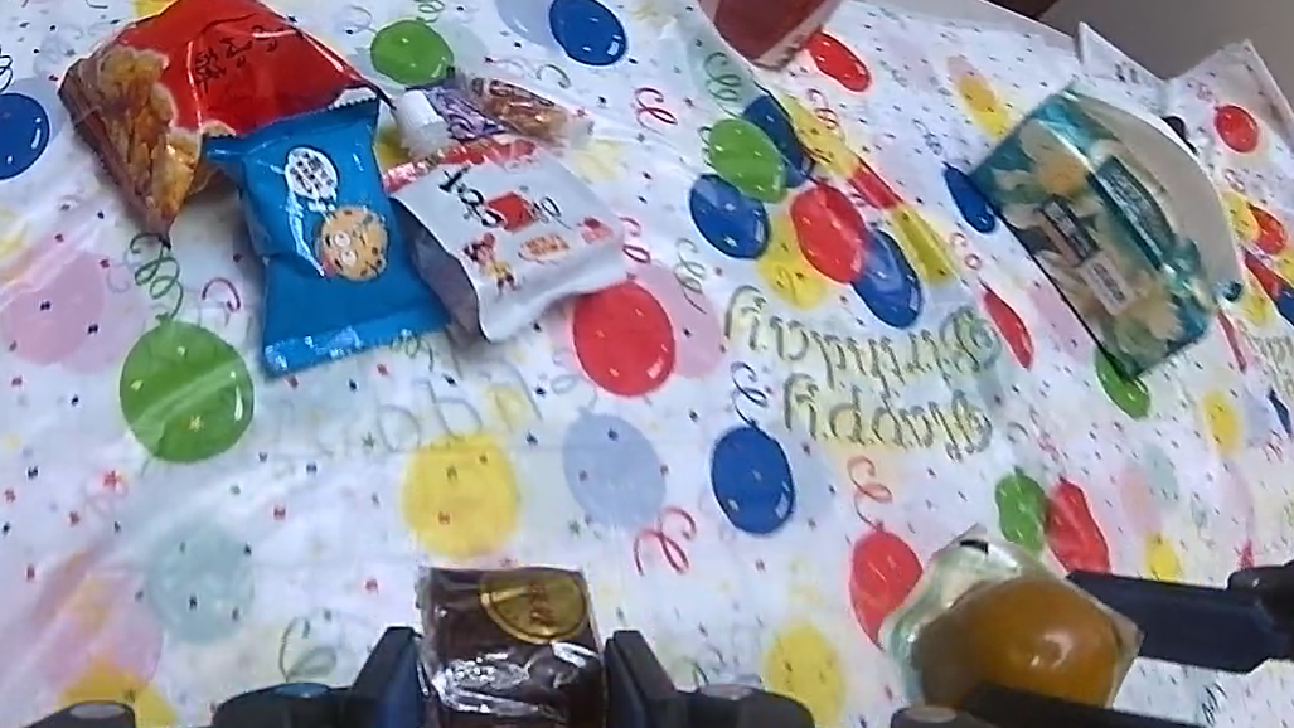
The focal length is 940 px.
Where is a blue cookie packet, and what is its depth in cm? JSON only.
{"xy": [330, 237], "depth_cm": 30.5}
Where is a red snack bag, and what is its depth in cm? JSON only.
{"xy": [198, 79], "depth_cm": 28.8}
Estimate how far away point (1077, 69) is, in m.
0.599
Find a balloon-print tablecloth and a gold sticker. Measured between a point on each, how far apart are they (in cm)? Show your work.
Balloon-print tablecloth: pixel (59, 457), depth ~ 27.7 cm
Gold sticker: pixel (541, 607), depth ~ 15.3 cm
Difference in the image plane ~ 15.3 cm
Depth difference = 27.7 - 15.3 = 12.4 cm
Distance = sqrt(difference in the image plane**2 + depth difference**2) = sqrt(15.3**2 + 12.4**2) = 19.7 cm
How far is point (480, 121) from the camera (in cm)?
37.3
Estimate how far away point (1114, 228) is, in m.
0.427
